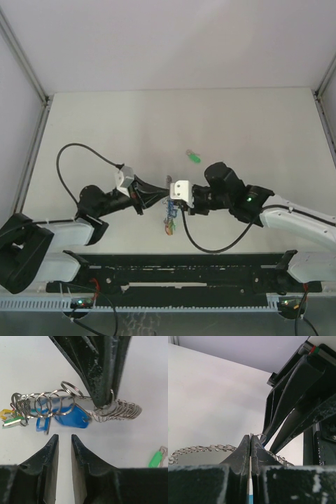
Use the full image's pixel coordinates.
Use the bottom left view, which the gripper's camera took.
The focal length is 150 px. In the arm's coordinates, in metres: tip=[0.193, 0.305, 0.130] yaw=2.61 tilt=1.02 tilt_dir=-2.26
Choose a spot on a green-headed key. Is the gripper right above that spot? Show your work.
Green-headed key: pixel (157, 458)
Where the gripper would land: (47, 437)
Gap right in the picture ≈ 0.241 m
Gap up in the picture ≈ -0.049 m
Picture right, in the arm's axes = (cos(yaw), sin(yaw)) = (cos(2.61), sin(2.61)) = (-0.862, 0.507)
Picture up, in the arm's axes = (-sin(yaw), cos(yaw)) = (-0.507, -0.862)
Move = gap right · picture right + gap up · picture up = 0.241 · (-0.862, 0.507) + (-0.049) · (-0.507, -0.862) = (-0.183, 0.164) m
New position = tip + move = (0.193, 0.305) + (-0.183, 0.164) = (0.010, 0.469) m
Distance to move = √((-0.183)² + 0.164²) = 0.246 m
Lined up (within 0.02 m)? 0.246 ≥ 0.02, so no
